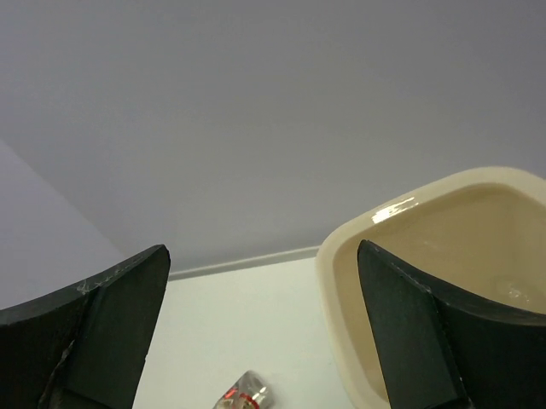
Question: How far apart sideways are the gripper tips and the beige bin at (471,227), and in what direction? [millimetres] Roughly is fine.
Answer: Roughly 203 millimeters to the right.

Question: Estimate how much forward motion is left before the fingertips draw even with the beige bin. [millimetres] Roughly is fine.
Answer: 117 millimeters or so.

